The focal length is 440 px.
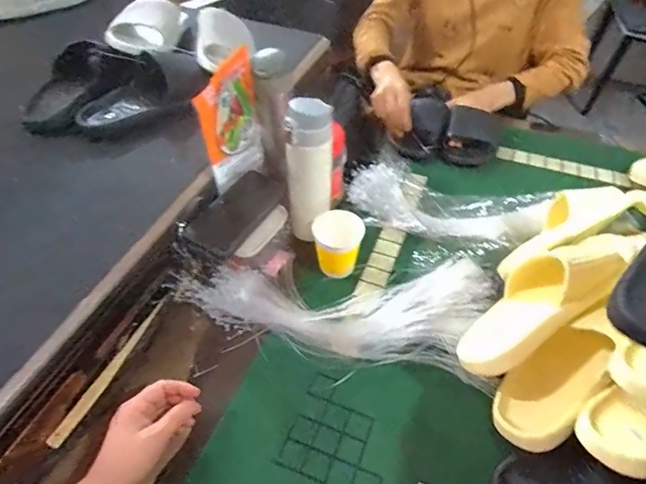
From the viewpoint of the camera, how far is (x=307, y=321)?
23.46 inches

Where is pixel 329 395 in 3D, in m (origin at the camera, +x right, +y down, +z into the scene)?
(0.008, 0.187, 0.533)

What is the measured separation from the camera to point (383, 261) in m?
0.68

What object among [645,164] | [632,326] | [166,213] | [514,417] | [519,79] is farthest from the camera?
[519,79]

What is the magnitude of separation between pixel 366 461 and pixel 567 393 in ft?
0.78

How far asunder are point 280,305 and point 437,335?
8.52 inches

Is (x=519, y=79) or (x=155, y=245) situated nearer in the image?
(x=155, y=245)

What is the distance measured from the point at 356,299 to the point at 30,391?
1.262 feet

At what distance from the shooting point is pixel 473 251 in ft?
2.21

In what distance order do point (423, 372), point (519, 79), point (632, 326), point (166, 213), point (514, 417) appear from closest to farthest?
point (632, 326) → point (514, 417) → point (423, 372) → point (166, 213) → point (519, 79)

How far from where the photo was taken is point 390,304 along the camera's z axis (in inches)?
23.70

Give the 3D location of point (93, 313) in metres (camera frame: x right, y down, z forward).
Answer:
(-0.267, 0.084, 0.521)

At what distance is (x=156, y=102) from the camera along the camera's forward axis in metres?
0.75

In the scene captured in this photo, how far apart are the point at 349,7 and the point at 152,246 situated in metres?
1.16

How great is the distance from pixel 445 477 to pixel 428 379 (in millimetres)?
107

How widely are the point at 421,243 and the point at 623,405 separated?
0.33 meters

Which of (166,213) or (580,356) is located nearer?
(580,356)

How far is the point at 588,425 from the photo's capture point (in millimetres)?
435

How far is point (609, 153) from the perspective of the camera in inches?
36.00

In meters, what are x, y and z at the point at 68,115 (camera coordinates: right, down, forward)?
(-0.406, -0.203, 0.714)

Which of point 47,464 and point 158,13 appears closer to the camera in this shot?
point 47,464

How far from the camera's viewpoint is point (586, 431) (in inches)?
17.09

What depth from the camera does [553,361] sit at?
500 millimetres
